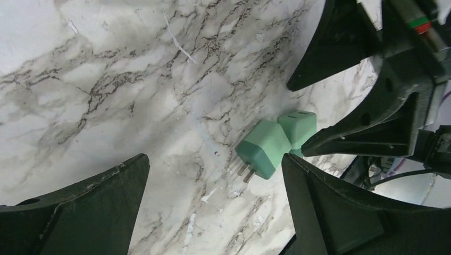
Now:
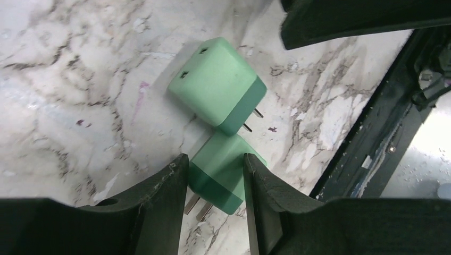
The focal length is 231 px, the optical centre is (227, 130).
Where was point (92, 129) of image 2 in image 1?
[219, 158]
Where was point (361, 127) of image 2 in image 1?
hidden
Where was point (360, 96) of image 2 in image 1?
[337, 172]
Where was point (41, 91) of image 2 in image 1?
[210, 132]
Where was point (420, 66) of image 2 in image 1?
[371, 162]
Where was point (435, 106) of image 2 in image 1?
[374, 189]
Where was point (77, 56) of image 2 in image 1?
[230, 119]
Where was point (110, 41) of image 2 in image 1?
[244, 114]
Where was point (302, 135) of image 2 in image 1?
hidden
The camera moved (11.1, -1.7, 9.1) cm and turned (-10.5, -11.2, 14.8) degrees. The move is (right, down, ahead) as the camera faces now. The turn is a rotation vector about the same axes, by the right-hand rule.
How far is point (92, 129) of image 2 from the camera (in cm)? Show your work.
Match in image 1: (219, 158)
Lens distortion: small
Corrected for the turn = (219, 158) rotated by (10.5, 11.2, -14.8) degrees = (266, 111)
Parallax in x = 266 - 92 = 174 px
Pixels from centre = 266 - 227 = 39 px
Depth = (focal length × move right - pixels from centre × move ahead) / parallax = (231 × 11.1 - 39 × 9.1) / 174 = (2564.1 - 354.9) / 174 = 2209.2 / 174 = 12.7 cm
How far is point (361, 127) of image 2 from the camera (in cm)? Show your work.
Match in image 1: hidden, so can't triangulate
Depth ≈ 25.9 cm
